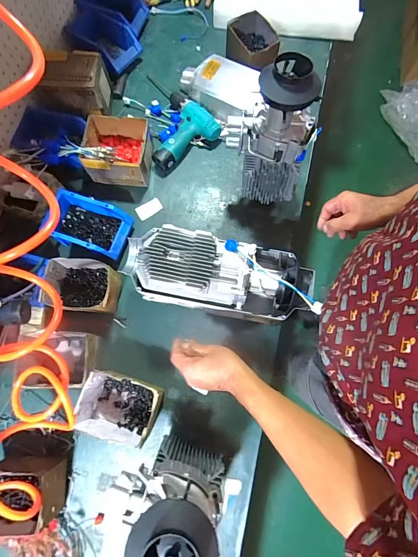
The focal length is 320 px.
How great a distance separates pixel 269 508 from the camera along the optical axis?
128.4 cm

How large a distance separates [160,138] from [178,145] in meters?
0.083

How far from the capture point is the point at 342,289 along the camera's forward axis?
412 millimetres

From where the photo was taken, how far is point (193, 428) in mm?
705

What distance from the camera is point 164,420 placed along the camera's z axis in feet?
2.317

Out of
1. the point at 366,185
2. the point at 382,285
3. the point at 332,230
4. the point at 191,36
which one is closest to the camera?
the point at 382,285

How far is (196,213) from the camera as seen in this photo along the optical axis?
2.691ft

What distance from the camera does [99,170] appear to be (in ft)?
2.557

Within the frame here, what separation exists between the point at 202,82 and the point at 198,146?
0.168 meters

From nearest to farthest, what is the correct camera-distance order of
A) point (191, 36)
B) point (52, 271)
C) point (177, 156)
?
1. point (52, 271)
2. point (177, 156)
3. point (191, 36)

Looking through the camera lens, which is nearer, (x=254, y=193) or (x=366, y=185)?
(x=254, y=193)

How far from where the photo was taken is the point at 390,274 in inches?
12.11

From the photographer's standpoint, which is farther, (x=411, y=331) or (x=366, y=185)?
(x=366, y=185)

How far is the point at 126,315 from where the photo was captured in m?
0.756

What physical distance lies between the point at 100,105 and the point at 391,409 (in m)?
0.908

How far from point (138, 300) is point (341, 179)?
138.7 centimetres

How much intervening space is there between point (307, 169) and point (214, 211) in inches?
10.58

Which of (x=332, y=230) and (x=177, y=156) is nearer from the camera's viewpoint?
(x=332, y=230)

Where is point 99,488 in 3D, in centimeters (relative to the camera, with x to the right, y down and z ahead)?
(-22.8, 43.6, 67.5)

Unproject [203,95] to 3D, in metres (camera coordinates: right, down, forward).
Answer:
(-0.015, -0.494, 0.838)

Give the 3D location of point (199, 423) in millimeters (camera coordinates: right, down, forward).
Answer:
(-21, 318, 707)

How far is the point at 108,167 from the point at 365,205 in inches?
22.62

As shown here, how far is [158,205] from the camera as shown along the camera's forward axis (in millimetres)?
822
